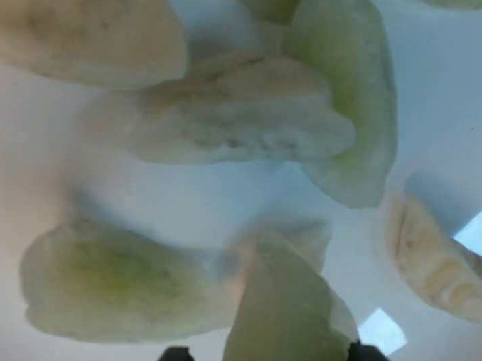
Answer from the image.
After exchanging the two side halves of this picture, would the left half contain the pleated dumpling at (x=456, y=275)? Yes.
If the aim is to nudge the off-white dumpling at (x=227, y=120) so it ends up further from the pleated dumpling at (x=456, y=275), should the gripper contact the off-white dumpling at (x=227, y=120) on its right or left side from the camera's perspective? Right.
